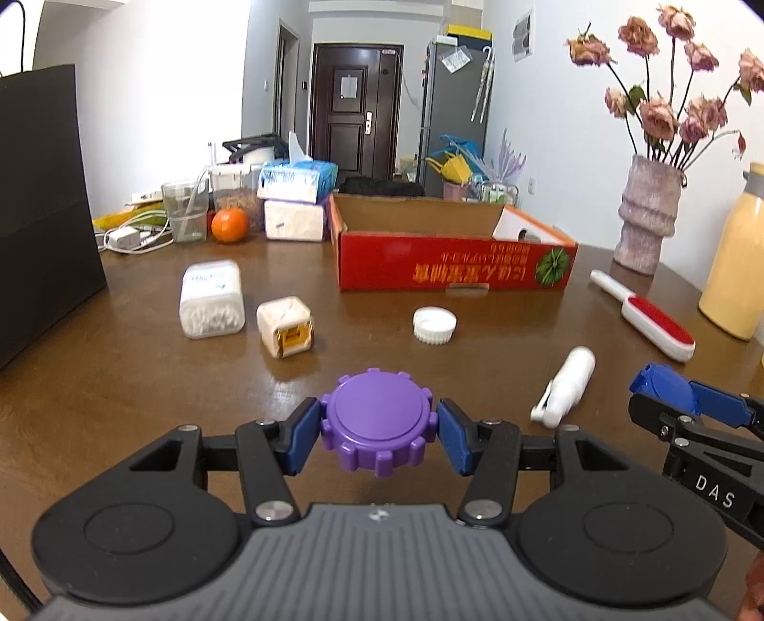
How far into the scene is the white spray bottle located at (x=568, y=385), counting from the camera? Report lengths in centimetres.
around 25.2 centimetres
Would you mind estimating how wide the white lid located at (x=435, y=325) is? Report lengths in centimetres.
around 4.1 centimetres
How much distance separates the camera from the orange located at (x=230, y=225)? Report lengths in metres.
around 0.528 metres
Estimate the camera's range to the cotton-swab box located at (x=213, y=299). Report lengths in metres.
around 0.306 metres
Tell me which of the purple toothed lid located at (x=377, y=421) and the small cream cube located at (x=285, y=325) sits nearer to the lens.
the purple toothed lid
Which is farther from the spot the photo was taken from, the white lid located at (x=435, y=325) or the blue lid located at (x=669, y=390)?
the white lid
